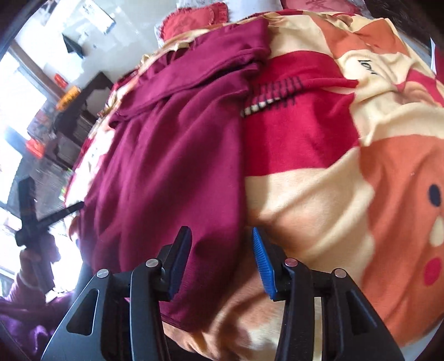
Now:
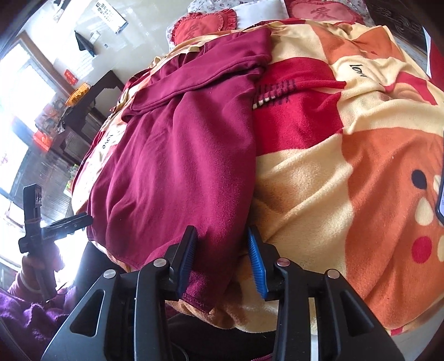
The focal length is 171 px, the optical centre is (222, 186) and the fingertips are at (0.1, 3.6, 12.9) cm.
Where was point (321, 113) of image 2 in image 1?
[335, 120]
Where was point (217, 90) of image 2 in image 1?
[208, 90]
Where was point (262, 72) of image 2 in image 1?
[260, 68]
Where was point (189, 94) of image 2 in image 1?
[178, 96]
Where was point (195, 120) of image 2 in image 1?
[185, 126]
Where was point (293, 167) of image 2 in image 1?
[309, 194]
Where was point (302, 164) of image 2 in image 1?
[319, 189]
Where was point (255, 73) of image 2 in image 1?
[253, 69]
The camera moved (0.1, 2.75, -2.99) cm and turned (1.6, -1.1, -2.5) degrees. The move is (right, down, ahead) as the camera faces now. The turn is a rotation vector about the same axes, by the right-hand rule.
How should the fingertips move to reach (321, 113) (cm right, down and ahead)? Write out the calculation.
Match in image 1: (335, 120)
Lens distortion: too large to triangulate
Depth by eye ~ 16.0 cm
Right of the camera ~ 11.4 cm
Down from the camera ~ -8.3 cm
From the fingertips = (right, down, depth) - fingertips = (11.4, -8.3, 16.0) - (0.1, 3.6, 12.9) = (11.3, -11.9, 3.1) cm
Between the fingers? no
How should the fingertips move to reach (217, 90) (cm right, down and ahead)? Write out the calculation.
Match in image 1: (208, 90)
Lens distortion: too large to triangulate
Depth by eye ~ 25.2 cm
Right of the camera ~ -0.8 cm
Down from the camera ~ -16.0 cm
From the fingertips = (right, down, depth) - fingertips = (-0.8, -16.0, 25.2) - (0.1, 3.6, 12.9) = (-0.9, -19.6, 12.3) cm
Between the fingers? no
